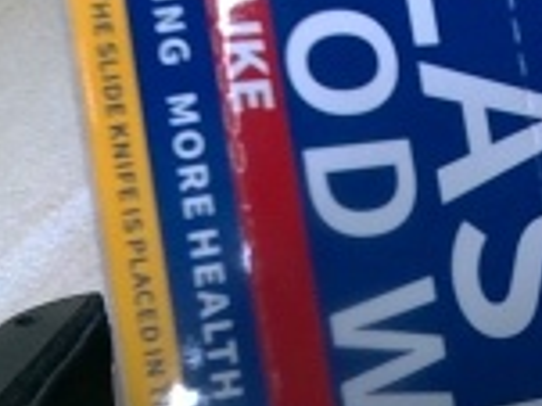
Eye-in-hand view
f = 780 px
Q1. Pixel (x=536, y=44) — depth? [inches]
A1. 2.8 in

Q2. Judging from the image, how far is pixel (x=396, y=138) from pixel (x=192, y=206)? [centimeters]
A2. 1.9 cm

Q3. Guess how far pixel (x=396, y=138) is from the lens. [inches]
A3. 2.7 in

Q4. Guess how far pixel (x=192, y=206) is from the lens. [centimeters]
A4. 6.5 cm

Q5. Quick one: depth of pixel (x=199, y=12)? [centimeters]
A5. 6.8 cm

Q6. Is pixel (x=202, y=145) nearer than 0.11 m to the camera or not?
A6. Yes

